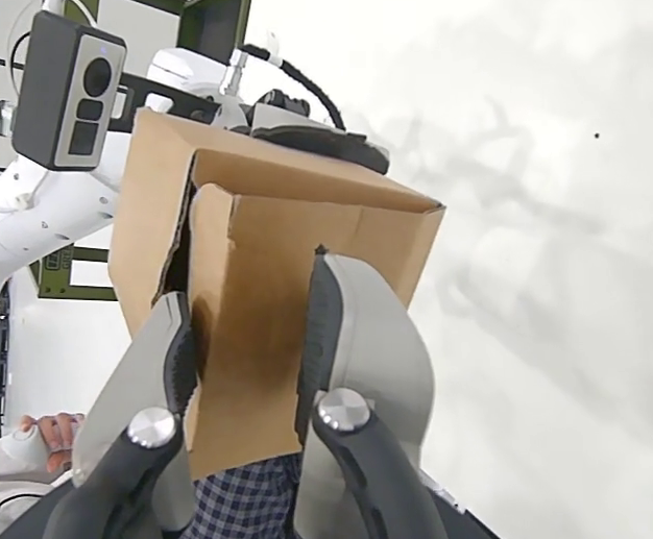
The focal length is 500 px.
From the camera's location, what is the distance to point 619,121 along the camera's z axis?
0.976 feet

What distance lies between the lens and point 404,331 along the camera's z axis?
10.2 centimetres

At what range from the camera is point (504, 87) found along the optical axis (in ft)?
1.165

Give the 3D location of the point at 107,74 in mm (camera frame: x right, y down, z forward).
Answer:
(-104, -93, 228)

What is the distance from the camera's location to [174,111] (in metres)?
0.304

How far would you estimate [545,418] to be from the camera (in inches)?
12.79

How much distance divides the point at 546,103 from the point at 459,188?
0.081m

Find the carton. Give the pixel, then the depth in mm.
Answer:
[285,216], 124 mm

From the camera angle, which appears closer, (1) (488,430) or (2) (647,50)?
(2) (647,50)

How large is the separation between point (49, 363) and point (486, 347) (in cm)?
427.4

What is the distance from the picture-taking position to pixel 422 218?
154mm

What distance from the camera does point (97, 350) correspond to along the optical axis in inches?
126.89

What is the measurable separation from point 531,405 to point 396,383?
272 mm

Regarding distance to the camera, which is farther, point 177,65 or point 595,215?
point 177,65

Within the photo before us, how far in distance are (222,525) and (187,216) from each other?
634mm

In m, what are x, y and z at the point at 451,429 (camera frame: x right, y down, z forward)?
(0.093, 0.121, 0.383)

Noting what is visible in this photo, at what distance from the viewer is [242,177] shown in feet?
0.436

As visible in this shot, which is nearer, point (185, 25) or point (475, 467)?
point (475, 467)
